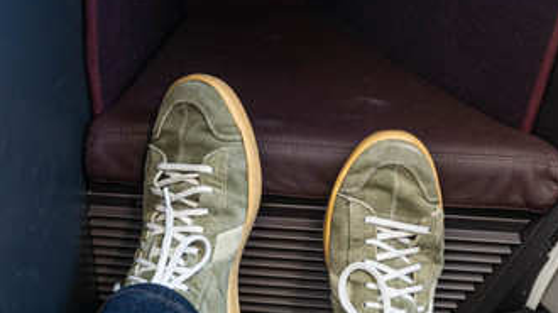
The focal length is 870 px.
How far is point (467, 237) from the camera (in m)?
0.750
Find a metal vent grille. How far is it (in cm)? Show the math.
Location: (301, 251)
Endpoints: (92, 241), (504, 258)
Size in the image = sqrt((504 - 92)**2 + (258 - 241)**2) = 412 px
Actual size ~ 36.5 cm
Depth = focal length * actual size / size in the image = 870 * 36.5 / 412 = 77.1 cm
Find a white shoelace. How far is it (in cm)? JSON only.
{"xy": [393, 291], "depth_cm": 72.0}
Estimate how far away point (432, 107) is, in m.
0.764
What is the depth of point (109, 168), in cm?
72.8
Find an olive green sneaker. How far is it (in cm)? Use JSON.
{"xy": [202, 220], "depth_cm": 71.5}
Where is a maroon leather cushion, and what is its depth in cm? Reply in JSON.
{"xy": [327, 112], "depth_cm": 75.0}
